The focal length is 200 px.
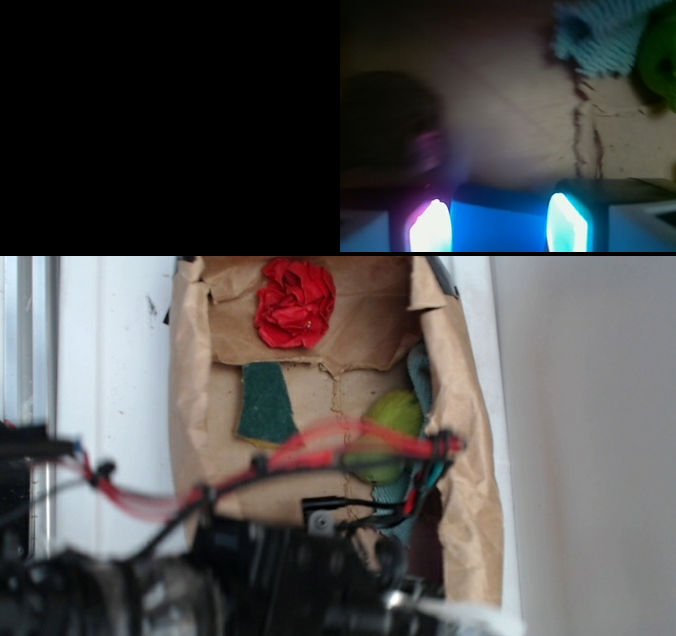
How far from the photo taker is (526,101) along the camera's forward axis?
10.8cm

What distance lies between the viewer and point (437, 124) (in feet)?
0.33

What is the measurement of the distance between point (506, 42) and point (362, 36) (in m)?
0.08

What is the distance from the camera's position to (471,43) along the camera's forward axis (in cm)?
10.7

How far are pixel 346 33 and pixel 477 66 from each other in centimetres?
7.9

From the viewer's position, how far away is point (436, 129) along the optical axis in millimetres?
102

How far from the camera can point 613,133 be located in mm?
114

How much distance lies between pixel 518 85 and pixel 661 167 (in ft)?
0.32

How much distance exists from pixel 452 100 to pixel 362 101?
0.05 meters

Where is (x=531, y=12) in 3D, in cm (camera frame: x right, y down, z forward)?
(1.4, -6.4, 11.2)

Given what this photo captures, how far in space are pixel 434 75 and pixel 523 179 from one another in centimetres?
7.3

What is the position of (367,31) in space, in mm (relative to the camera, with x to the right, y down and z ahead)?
(-79, -54, 101)

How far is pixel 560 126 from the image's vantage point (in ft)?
0.36

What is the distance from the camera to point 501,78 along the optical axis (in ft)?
0.35

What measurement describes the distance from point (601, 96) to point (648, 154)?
44 mm

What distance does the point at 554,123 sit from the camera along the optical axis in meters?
0.11

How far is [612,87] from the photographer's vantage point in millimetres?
116

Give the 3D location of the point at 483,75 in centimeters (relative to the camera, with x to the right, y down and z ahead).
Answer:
(-1.3, -2.7, 10.7)
